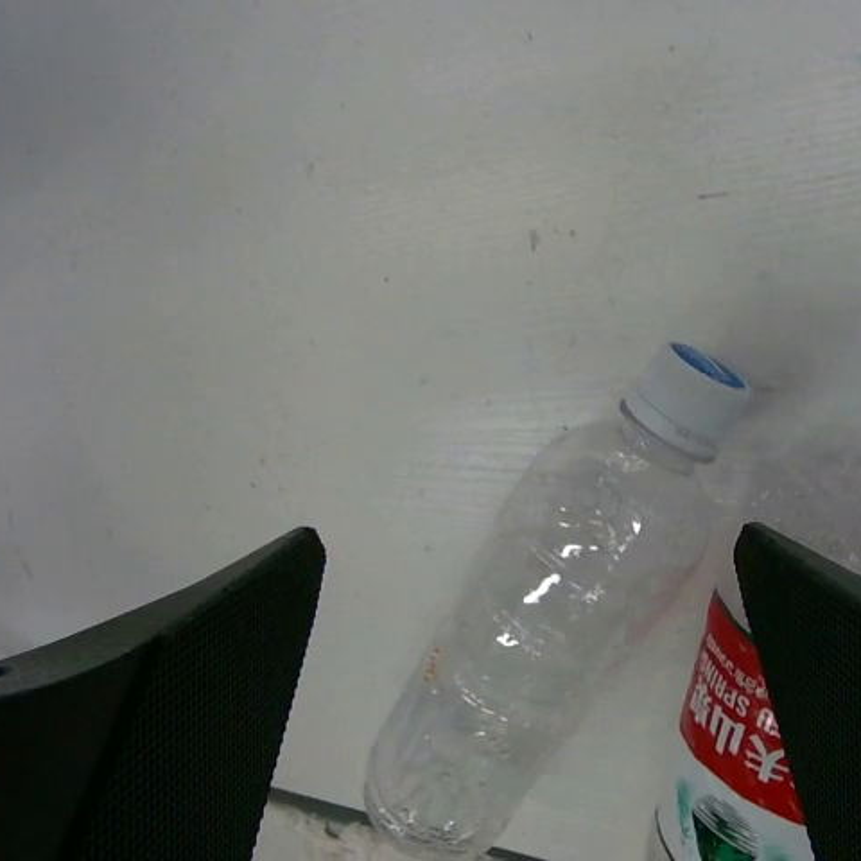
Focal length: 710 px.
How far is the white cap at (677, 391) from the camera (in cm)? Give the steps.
Actual size ~ 3.3 cm
Edges: (646, 371), (729, 426)
Size in pixels = sqrt((729 - 646)**2 + (426 - 371)**2) = 100 px
Depth = focal length * actual size / size in pixels = 710 * 3.3 / 100 = 23.4 cm
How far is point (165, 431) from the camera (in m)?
0.35
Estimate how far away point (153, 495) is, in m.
0.37
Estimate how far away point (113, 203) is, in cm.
32.7
